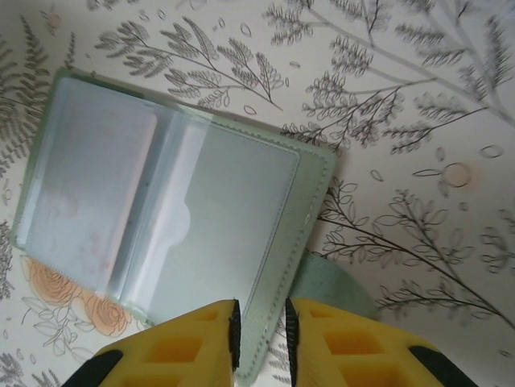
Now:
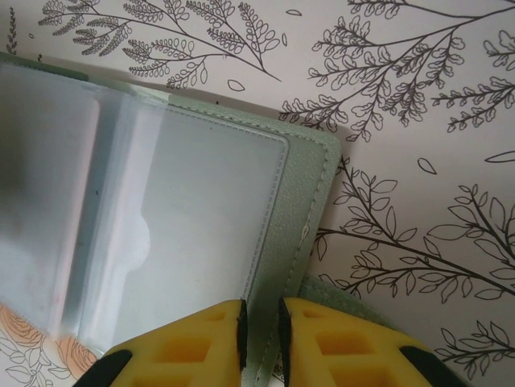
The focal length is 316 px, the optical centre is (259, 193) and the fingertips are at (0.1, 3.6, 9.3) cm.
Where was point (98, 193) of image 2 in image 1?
[148, 185]
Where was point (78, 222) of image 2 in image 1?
[130, 206]
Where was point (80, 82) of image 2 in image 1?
[142, 100]
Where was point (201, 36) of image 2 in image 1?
[227, 72]
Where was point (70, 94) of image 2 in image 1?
[133, 108]
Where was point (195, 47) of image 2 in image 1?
[221, 80]
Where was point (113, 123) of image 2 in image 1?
[164, 132]
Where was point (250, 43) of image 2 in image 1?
[262, 81]
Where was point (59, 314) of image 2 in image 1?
[108, 277]
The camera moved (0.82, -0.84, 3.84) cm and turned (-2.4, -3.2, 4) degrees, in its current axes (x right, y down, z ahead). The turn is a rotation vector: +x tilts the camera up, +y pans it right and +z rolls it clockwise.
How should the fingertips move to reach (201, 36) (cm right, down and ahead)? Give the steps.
Match in image 1: (227, 72)
Lens distortion: small
With the camera's turn undone = (227, 72) rotated by (2.4, 3.2, -4) degrees = (235, 59)
Parallax in x = 235 - 201 = 34 px
Pixels from centre = 235 - 259 = -24 px
Depth = (focal length × move right - pixels from centre × move ahead) / parallax = (316 × 0.82 - (-24) × 3.84) / 34 = (259.12 - (-92.16)) / 34 = 351.28 / 34 = 10.3 cm
Right of the camera = (x - centre x) × depth / focal length = (201 - 259) × 10.3 / 316 = -1.9 cm
Down from the camera = (y - centre y) × depth / focal length = (36 - 193) × 10.3 / 316 = -5.1 cm
From the fingertips = (right, down, depth) - fingertips = (-1.9, -5.1, 10.3) - (0.1, 3.6, 9.3) = (-2.0, -8.7, 1.0) cm
Between the fingers? no
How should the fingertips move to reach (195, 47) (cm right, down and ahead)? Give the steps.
Match in image 1: (221, 80)
Lens distortion: small
With the camera's turn undone = (221, 80) rotated by (2.4, 3.2, -4) degrees = (230, 68)
Parallax in x = 230 - 195 = 35 px
Pixels from centre = 230 - 259 = -29 px
Depth = (focal length × move right - pixels from centre × move ahead) / parallax = (316 × 0.82 - (-29) × 3.84) / 35 = (259.12 - (-111.36)) / 35 = 370.48 / 35 = 10.6 cm
Right of the camera = (x - centre x) × depth / focal length = (195 - 259) × 10.6 / 316 = -2.1 cm
Down from the camera = (y - centre y) × depth / focal length = (47 - 193) × 10.6 / 316 = -4.9 cm
From the fingertips = (right, down, depth) - fingertips = (-2.1, -4.9, 10.6) - (0.1, 3.6, 9.3) = (-2.2, -8.5, 1.3) cm
Between the fingers? no
